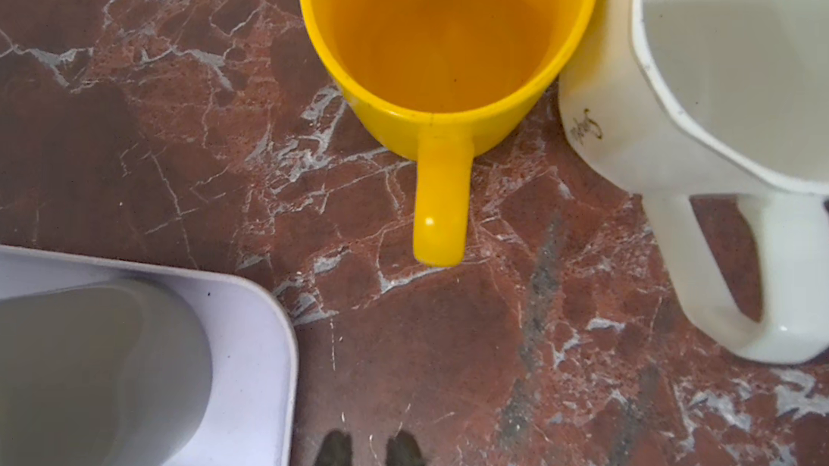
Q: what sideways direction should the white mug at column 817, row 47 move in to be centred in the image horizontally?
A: left
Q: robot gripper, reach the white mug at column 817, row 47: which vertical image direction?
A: up
